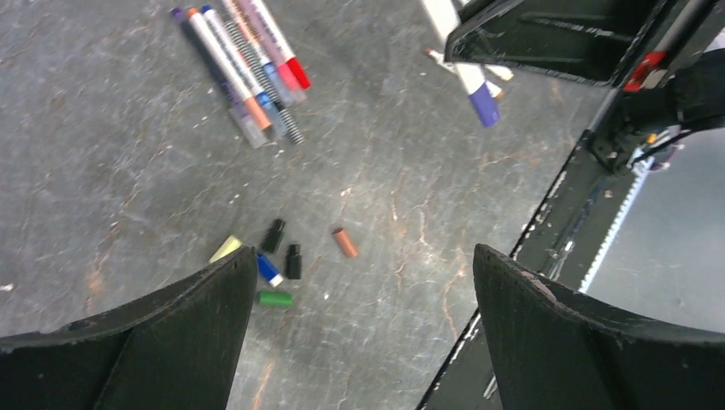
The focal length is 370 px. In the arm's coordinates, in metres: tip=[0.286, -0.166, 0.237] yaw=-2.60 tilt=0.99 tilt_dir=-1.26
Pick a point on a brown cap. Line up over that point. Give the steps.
Brown cap: at (345, 243)
Spot straight below the gripper: (291, 239)
Offset right in the image ≈ 0.054 m
Offset up in the image ≈ -0.004 m
Image right, in the arm's axes = (cos(yaw), sin(yaw)) = (cos(-2.60), sin(-2.60)) = (-0.857, -0.516)
Image up, in the arm's axes = (-sin(yaw), cos(yaw)) = (0.516, -0.857)
Move = offset right · image right + offset up · image up = 0.054 · (-0.857, -0.516) + (-0.004) · (0.516, -0.857) = (-0.048, -0.024) m
Goal = tip + move = (0.286, -0.166) + (-0.048, -0.024) = (0.238, -0.190) m
Length of the move = √((-0.048)² + (-0.024)²) = 0.054 m
Already lined up (within 0.02 m)? 0.054 ≥ 0.02, so no
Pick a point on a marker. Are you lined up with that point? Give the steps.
Marker: at (197, 21)
Spot straight below the gripper: (291, 239)
Offset right in the image ≈ -0.088 m
Offset up in the image ≈ 0.197 m
Image right, in the arm's axes = (cos(yaw), sin(yaw)) = (cos(-2.60), sin(-2.60)) = (-0.857, -0.516)
Image up, in the arm's axes = (-sin(yaw), cos(yaw)) = (0.516, -0.857)
Move = offset right · image right + offset up · image up = -0.088 · (-0.857, -0.516) + 0.197 · (0.516, -0.857) = (0.177, -0.123) m
Goal = tip + move = (0.286, -0.166) + (0.177, -0.123) = (0.463, -0.289) m
Length of the move = √(0.177² + (-0.123)²) = 0.216 m
Lined up (within 0.02 m)? 0.216 ≥ 0.02, so no
